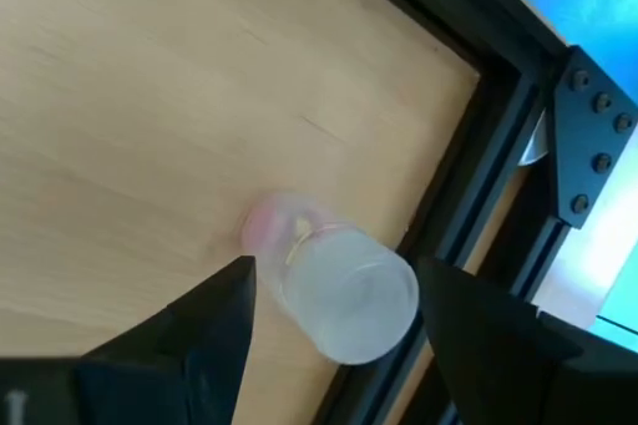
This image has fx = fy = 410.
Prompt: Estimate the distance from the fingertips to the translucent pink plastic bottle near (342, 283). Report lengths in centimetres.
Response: 0.8 centimetres

